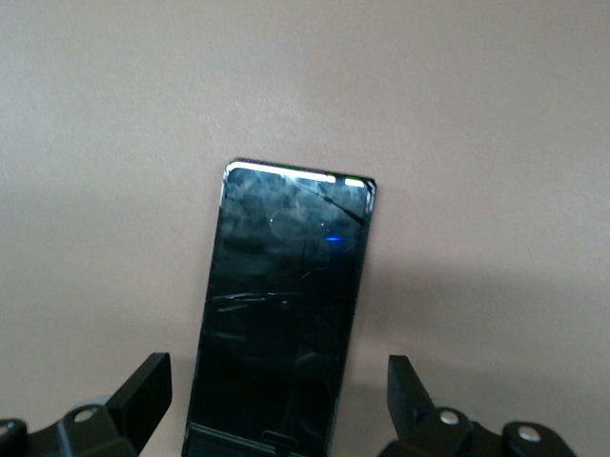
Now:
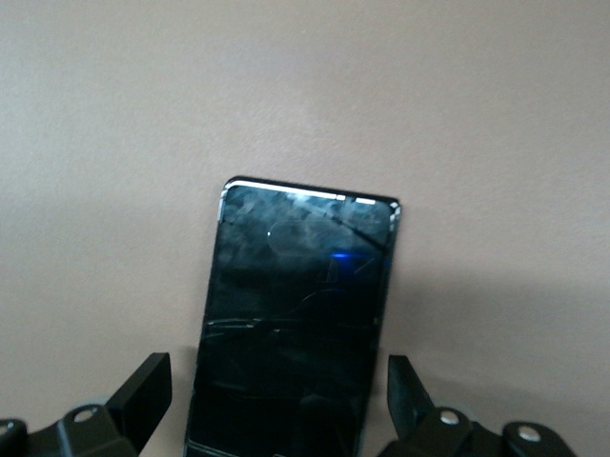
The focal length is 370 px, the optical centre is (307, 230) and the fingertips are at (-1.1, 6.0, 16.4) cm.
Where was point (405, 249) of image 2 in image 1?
[380, 225]
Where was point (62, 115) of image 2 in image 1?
[80, 102]
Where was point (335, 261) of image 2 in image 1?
[321, 231]
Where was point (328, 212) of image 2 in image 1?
[314, 190]
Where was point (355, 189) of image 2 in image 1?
[338, 170]
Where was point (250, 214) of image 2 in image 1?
[248, 191]
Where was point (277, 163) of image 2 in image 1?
[272, 147]
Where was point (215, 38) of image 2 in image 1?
[218, 36]
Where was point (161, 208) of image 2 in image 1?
[169, 187]
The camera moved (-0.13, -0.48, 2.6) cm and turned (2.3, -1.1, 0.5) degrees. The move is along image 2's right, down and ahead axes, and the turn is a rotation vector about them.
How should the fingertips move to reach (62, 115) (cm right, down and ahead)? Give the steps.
In image 1: (80, 102)
Lens distortion: small
Without the rotation = (80, 102) rotated by (-2.3, 1.1, -0.5) degrees = (91, 122)
Parallax in x = 91 - 62 = 29 px
Pixels from centre = 91 - 307 = -216 px
Depth = (focal length * move right - pixels from centre * move ahead) / parallax = (370 * (-0.13) - (-216) * 2.6) / 29 = (-48.1 - (-561.6)) / 29 = 513.5 / 29 = 17.7 cm
Right of the camera ~ -11.9 cm
Down from the camera ~ -5.6 cm
Offset = (right, down, depth) - fingertips = (-11.9, -5.6, 17.7) - (-1.1, 6.0, 16.4) = (-10.8, -11.6, 1.3) cm
Between the fingers? no
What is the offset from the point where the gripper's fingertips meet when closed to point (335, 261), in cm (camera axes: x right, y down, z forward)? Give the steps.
In image 1: (321, 231)
Lens distortion: small
Without the rotation = (321, 231) rotated by (-2.3, 1.1, -0.5) degrees = (328, 246)
Parallax in y = 246 - 261 = -15 px
Pixels from centre = 246 - 230 = 16 px
Depth = (focal length * move down - pixels from centre * move ahead) / parallax = (370 * (-0.48) - 16 * 2.6) / (-15) = (-177.6 - 41.6) / (-15) = -219.2 / (-15) = 14.6 cm
Right of the camera = (x - centre x) * depth / focal length = (335 - 307) * 14.6 / 370 = 1.1 cm
Down from the camera = (y - centre y) * depth / focal length = (261 - 230) * 14.6 / 370 = 1.2 cm
Offset = (right, down, depth) - fingertips = (1.1, 1.2, 14.6) - (-1.1, 6.0, 16.4) = (2.2, -4.8, -1.8) cm
Between the fingers? no
